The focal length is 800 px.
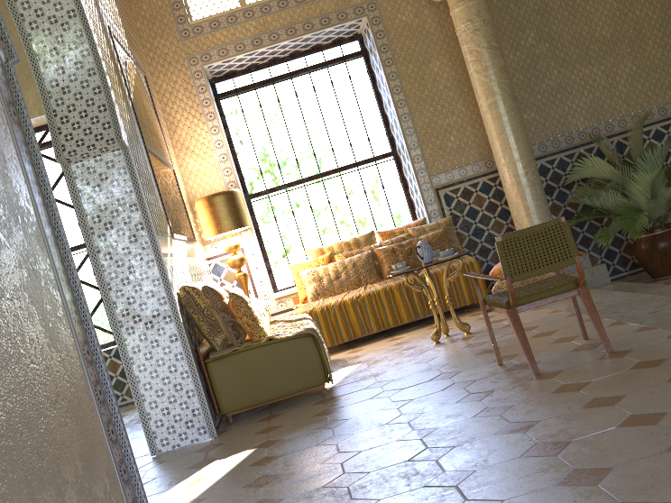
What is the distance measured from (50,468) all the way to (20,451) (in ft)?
1.01

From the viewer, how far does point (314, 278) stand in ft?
40.6

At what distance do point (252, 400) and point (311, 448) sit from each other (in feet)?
6.90

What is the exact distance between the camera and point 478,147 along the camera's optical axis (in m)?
13.3

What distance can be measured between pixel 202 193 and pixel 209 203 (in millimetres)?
1180

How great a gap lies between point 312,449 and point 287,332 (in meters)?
2.51

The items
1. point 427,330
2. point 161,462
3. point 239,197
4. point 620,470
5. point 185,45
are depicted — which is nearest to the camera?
point 620,470

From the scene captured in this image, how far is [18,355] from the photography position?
339cm

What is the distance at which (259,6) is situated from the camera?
13.1 m

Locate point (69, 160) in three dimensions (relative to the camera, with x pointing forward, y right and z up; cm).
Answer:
(792, -267, 92)

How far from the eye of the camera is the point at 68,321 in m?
4.29

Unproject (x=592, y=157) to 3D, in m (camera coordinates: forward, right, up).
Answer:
(12.19, 3.82, 1.40)

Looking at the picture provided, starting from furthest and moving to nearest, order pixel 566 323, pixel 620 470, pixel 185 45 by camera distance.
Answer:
pixel 185 45 > pixel 566 323 > pixel 620 470

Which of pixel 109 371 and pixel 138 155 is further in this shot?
pixel 109 371

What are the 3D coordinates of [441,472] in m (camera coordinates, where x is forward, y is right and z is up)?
(4.94, 0.65, -1.36)

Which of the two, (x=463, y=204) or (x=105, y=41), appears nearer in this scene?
(x=105, y=41)

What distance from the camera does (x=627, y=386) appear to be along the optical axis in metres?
5.67

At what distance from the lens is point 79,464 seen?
375 centimetres

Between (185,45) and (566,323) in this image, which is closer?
(566,323)

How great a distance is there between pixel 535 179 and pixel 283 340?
5744 millimetres

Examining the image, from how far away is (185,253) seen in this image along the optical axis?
33.8ft

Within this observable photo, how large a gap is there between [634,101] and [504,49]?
2.30 metres

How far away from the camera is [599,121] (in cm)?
1346
